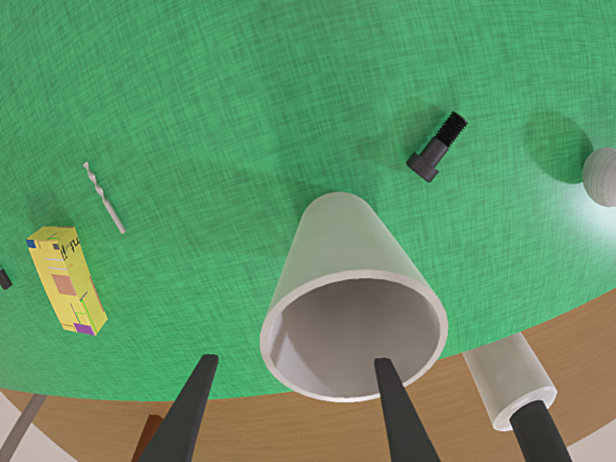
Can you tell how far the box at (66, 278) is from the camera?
about 19.5 centimetres
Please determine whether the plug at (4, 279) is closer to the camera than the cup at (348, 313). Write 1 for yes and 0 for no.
0
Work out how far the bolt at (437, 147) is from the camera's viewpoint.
about 16.1 centimetres
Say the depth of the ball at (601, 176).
about 14.7 centimetres
